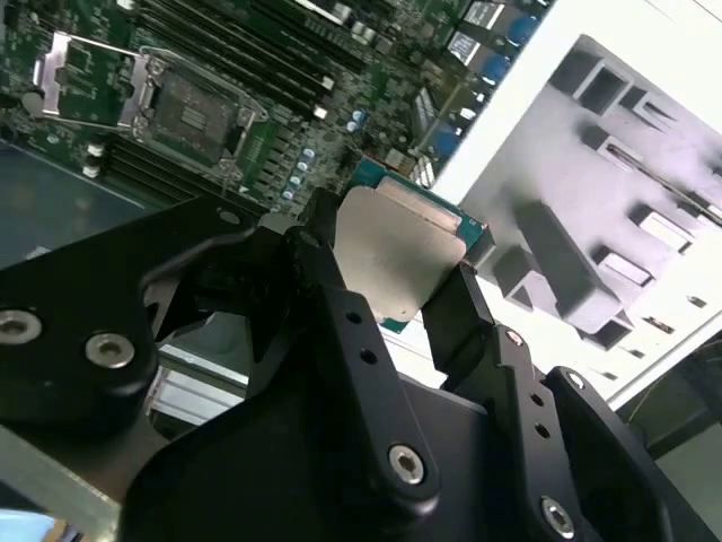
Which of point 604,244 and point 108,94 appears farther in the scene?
point 604,244

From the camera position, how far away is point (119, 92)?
13.53 inches

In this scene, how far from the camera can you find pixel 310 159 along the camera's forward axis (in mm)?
364

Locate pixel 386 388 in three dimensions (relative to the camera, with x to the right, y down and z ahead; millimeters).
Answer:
(4, 19, 72)

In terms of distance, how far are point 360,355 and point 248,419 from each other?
21mm

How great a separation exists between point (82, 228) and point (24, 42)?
0.144m

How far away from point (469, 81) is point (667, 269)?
317 mm

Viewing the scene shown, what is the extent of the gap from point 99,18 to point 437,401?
14.51 inches

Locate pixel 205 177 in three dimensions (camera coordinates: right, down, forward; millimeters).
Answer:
(-130, -77, 377)

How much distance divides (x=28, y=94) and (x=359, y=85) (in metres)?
0.256

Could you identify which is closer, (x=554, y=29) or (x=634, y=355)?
(x=554, y=29)

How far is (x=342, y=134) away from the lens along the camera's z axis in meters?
0.353

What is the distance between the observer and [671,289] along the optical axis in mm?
439

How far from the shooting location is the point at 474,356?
0.397 feet

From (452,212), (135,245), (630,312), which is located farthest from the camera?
(630,312)

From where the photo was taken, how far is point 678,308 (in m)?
0.449

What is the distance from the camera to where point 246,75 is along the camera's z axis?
33.2 cm

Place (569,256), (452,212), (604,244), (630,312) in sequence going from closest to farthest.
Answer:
(452,212) → (569,256) → (604,244) → (630,312)

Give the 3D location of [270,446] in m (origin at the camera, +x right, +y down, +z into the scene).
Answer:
(-0.013, 0.026, 0.064)

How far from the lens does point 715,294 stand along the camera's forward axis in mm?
438

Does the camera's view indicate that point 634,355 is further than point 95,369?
Yes

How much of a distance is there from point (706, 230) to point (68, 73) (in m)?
0.548

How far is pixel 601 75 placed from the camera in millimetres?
315
